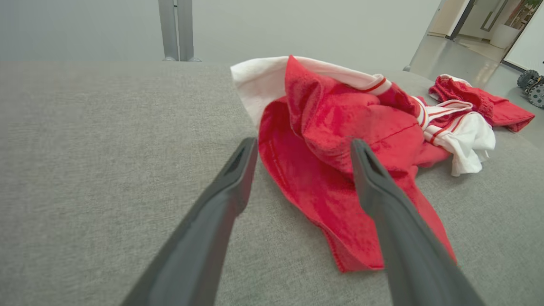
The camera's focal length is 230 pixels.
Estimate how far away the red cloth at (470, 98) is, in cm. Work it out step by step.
Physical size ≈ 19.7 cm
Edge pixels: (436, 82), (526, 125)
Size in the image = sqrt((526 - 436)^2 + (125 - 82)^2) = 100 px
Depth = focal length * physical size / size in the image = 230 * 19.7 / 100 = 45.3 cm
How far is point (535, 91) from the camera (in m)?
1.838
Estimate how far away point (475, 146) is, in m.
0.280
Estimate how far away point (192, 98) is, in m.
0.269
